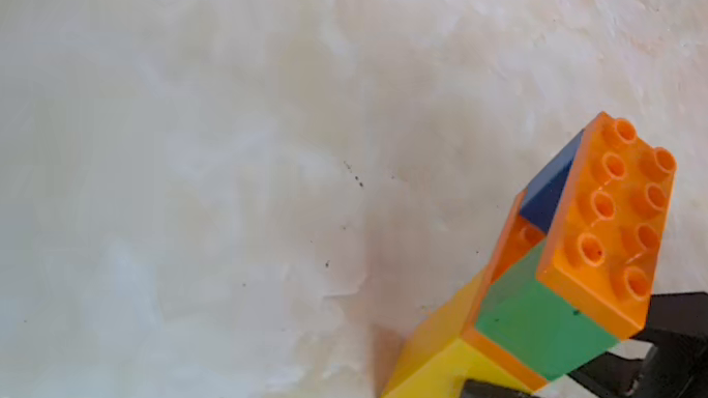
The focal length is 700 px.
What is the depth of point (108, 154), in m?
0.233
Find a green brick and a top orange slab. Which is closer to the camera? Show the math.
Green brick: pixel (529, 319), depth ≈ 20.0 cm
Top orange slab: pixel (598, 267), depth ≈ 17.9 cm
Comparison: 17.9 < 20.0
Answer: top orange slab
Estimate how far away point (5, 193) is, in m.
0.207
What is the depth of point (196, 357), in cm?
23.6
